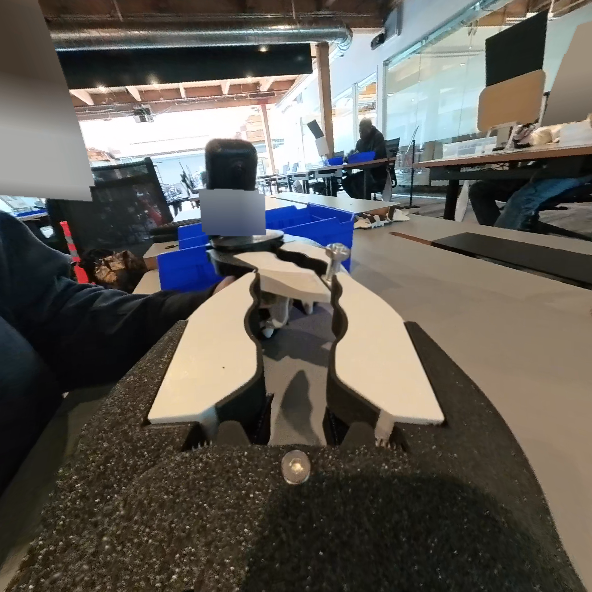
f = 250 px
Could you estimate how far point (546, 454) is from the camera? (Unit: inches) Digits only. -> 5.9
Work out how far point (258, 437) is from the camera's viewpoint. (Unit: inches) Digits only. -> 7.3
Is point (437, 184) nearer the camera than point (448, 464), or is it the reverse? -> point (448, 464)
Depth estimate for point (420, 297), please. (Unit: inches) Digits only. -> 12.9
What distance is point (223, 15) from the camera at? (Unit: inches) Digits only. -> 143.0
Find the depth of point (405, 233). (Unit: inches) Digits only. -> 23.1
